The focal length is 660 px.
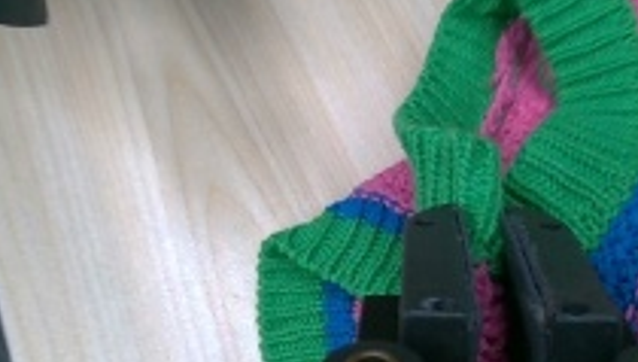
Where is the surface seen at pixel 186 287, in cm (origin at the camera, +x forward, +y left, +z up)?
(18.3, 3.5, -2.9)

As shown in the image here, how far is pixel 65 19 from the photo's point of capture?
0.760ft

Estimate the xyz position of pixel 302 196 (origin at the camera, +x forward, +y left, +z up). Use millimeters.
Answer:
(182, 4, -4)

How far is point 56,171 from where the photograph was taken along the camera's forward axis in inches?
8.26

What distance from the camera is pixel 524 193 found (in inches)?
4.53

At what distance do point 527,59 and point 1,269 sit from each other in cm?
15.8

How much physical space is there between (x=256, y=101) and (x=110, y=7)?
2.60 inches

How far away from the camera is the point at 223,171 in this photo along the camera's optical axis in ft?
0.632

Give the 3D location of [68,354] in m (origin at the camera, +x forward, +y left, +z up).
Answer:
(0.186, 0.067, -0.047)

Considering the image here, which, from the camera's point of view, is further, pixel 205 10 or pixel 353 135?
pixel 205 10

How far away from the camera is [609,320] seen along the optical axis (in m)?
0.069

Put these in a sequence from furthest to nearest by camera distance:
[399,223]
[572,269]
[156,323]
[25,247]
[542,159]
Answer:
[25,247] → [156,323] → [399,223] → [542,159] → [572,269]

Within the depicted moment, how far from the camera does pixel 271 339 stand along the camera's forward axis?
0.509 feet

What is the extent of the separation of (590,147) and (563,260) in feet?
0.126

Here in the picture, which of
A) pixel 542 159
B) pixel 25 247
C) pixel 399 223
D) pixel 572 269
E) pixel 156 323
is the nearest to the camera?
pixel 572 269

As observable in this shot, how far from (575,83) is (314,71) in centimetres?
8.3

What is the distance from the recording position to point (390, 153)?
0.586 ft

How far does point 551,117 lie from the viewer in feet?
0.433

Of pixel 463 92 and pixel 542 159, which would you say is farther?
pixel 463 92

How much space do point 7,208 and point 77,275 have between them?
0.113ft

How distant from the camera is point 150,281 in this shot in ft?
0.614

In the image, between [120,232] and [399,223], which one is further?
[120,232]

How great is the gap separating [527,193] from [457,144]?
0.052ft
